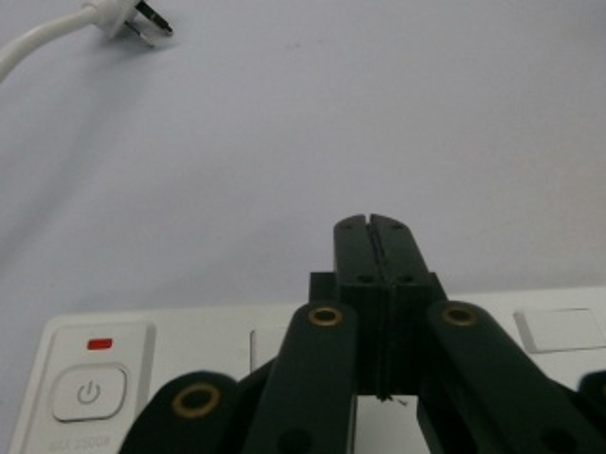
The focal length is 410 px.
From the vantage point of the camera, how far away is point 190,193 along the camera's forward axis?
7.33 inches

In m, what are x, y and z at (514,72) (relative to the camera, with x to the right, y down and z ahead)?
(0.133, -0.097, 0.250)

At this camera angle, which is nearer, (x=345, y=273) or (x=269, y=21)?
(x=345, y=273)

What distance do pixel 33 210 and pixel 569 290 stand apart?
213 mm

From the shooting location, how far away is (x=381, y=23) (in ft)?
0.88

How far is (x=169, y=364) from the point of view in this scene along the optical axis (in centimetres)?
12.2

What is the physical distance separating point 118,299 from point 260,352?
6.7 centimetres

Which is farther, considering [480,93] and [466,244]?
[480,93]

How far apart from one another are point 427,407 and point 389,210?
0.12 m

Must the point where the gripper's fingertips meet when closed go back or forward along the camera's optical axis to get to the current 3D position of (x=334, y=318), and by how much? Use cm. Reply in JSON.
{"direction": "back", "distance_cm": 4.0}

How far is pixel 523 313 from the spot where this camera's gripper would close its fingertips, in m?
0.07

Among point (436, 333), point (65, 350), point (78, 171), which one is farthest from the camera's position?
point (78, 171)

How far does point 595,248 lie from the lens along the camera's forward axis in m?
0.18

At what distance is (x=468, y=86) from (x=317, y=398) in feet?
0.77

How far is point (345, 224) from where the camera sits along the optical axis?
0.342 ft

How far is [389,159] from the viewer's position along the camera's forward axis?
0.20m

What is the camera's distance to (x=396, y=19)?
0.27 m

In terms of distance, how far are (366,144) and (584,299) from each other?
0.12 meters

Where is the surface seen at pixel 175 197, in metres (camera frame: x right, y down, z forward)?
(-0.056, -0.013, 0.184)

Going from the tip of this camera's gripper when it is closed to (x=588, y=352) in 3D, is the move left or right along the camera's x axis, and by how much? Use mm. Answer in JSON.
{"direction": "right", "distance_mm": 78}

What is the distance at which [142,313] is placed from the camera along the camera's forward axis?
0.13 meters

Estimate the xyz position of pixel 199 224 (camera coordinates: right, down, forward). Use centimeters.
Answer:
(-4.4, -0.1, 17.8)

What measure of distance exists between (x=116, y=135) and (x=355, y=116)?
120 millimetres

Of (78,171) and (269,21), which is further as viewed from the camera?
(269,21)

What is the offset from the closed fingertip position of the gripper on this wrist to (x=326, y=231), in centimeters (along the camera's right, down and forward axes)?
(-0.5, -0.5, 6.6)

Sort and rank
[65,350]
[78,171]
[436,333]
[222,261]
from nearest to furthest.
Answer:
[436,333] → [65,350] → [222,261] → [78,171]

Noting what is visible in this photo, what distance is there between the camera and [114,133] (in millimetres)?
203
